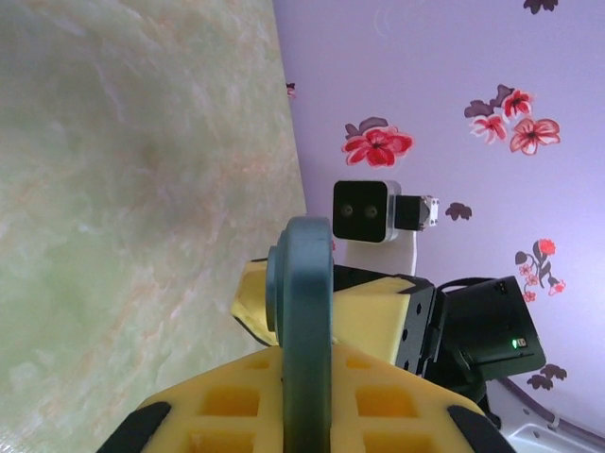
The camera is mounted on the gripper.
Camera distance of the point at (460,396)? About 65 mm
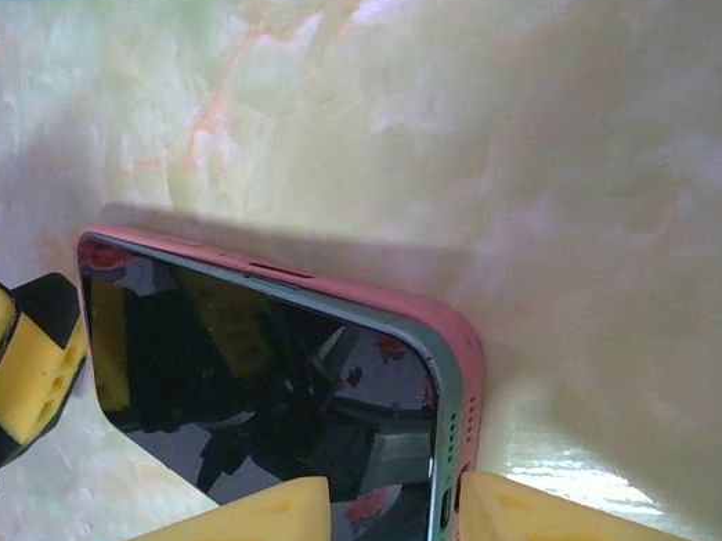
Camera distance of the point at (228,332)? About 135 mm
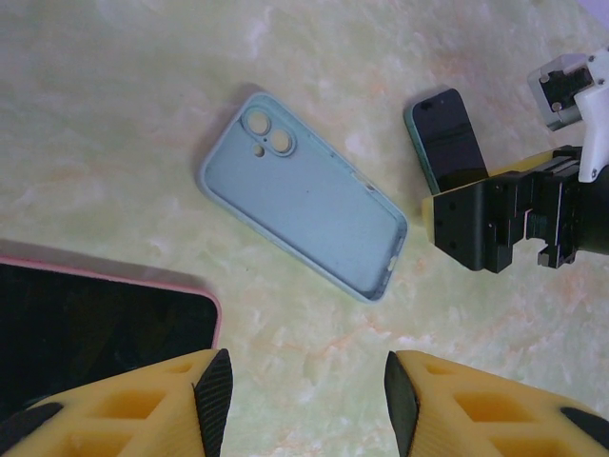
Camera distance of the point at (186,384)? About 71 mm
